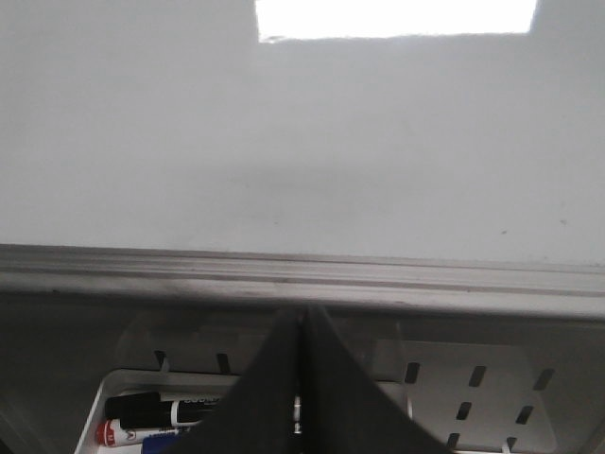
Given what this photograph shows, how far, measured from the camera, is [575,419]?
283 millimetres

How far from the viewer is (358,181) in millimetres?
183

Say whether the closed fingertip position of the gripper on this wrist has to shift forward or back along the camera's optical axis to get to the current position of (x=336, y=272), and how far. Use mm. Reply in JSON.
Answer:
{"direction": "forward", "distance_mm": 63}

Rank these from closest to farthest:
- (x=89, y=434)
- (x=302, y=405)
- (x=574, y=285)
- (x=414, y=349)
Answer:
(x=302, y=405), (x=574, y=285), (x=414, y=349), (x=89, y=434)

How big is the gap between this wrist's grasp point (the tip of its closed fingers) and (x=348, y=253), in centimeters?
6.8

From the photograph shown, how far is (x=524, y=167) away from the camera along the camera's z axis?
0.585ft

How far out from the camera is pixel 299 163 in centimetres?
18.5

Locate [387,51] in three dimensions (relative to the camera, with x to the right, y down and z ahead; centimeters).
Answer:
(3.2, -6.6, 18.5)

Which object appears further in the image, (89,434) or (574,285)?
(89,434)

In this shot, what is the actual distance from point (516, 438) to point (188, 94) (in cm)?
31.4

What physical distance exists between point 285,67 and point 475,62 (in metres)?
0.075

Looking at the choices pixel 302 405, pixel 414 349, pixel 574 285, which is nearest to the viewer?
pixel 302 405

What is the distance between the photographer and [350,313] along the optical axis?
181mm

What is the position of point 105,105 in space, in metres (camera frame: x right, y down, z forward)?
(-0.083, -0.046, 0.192)

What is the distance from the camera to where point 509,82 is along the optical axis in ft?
0.593

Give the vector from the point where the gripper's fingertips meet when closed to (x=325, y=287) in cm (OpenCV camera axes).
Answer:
(0.7, -0.5, 6.2)

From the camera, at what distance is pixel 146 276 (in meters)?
0.184

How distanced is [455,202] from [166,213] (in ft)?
0.375

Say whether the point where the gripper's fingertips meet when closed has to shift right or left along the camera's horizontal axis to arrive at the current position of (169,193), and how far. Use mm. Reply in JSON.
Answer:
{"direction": "left", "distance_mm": 56}

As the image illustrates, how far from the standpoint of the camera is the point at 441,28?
185mm

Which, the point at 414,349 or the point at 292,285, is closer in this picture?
the point at 292,285

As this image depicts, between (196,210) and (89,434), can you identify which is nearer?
(196,210)

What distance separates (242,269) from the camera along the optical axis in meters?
0.183

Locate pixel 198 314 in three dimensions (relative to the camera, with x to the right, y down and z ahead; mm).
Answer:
(-45, 41, 194)

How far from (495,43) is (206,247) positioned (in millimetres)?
139

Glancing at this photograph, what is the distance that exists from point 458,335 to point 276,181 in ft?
0.324

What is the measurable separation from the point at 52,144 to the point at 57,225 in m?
0.034
